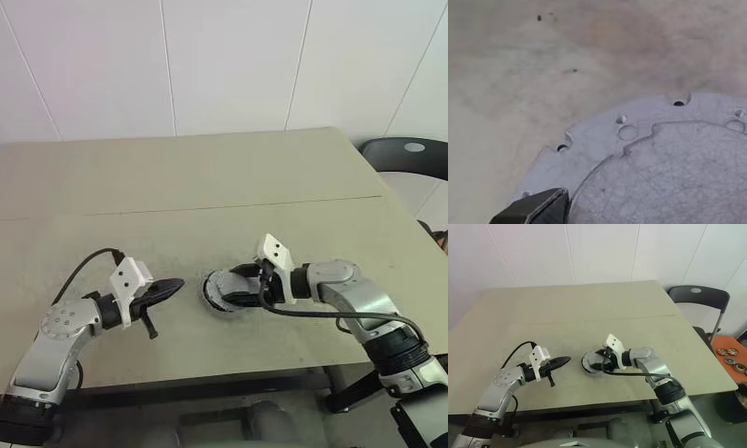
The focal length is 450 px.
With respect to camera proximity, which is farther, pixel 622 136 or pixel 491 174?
pixel 491 174

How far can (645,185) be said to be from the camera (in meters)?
0.10

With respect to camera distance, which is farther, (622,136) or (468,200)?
(468,200)

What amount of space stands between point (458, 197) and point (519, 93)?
0.157ft

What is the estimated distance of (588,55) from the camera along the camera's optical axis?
0.18 metres

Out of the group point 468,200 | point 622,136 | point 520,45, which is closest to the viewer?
point 622,136

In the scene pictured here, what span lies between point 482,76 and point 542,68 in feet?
0.08

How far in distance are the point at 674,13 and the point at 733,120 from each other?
0.314 feet

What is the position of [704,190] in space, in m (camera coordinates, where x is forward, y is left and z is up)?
(0.096, -0.024, -0.018)

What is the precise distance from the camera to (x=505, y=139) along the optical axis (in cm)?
15.8

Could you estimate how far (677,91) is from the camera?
16.4 centimetres

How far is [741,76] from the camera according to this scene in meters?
0.16

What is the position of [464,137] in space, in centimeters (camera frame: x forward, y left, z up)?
(16.2, 4.6, -1.0)

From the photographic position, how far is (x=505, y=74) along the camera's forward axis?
0.18 metres

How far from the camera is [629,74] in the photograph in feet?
0.58

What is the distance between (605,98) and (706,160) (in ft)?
0.24

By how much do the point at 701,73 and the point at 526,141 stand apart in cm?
6.9

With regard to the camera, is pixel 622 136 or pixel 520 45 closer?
pixel 622 136

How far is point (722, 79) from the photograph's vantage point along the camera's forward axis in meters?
0.16

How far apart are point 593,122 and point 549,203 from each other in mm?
32

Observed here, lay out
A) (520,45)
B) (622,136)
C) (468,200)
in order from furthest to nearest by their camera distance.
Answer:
1. (520,45)
2. (468,200)
3. (622,136)

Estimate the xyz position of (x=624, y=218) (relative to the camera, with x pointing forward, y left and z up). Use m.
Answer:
(0.094, -0.006, -0.023)

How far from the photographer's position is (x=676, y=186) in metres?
0.10
